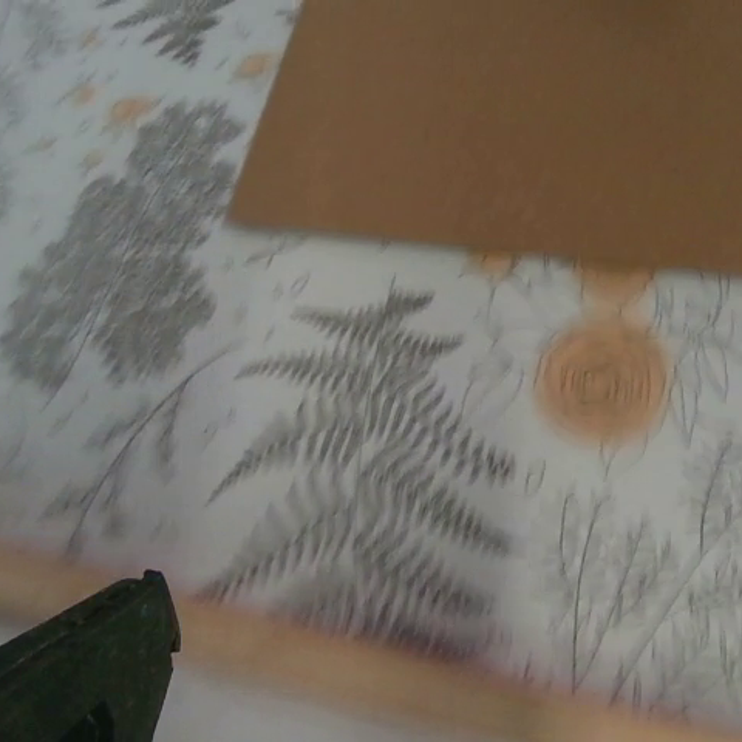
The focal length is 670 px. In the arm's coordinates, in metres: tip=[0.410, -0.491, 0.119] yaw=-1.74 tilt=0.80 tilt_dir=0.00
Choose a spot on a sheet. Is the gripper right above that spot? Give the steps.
Sheet: pixel (523, 464)
Going straight down, the gripper lands at: (546, 612)
Error right in the image ~ -0.005 m
Error up in the image ~ 0.042 m
Image right, in the arm's axes = (cos(yaw), sin(yaw)) = (cos(-1.74), sin(-1.74)) = (-0.168, -0.986)
Image up, in the arm's axes = (-sin(yaw), cos(yaw)) = (0.986, -0.168)
Move = error right * image right + error up * image up = -0.005 * (-0.168, -0.986) + 0.042 * (0.986, -0.168) = (0.042, -0.002) m
New position = tip + move = (0.410, -0.491) + (0.042, -0.002) = (0.452, -0.493) m
Length of the move = sqrt(0.042**2 + (-0.002)**2) = 0.042 m
Lined up (within 0.02 m)? 0.042 >= 0.02, so no
